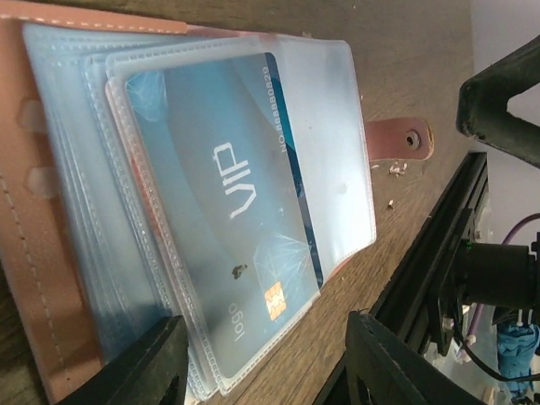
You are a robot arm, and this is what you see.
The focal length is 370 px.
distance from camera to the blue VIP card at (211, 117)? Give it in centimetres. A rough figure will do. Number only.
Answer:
10
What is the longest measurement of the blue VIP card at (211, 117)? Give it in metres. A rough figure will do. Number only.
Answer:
0.09
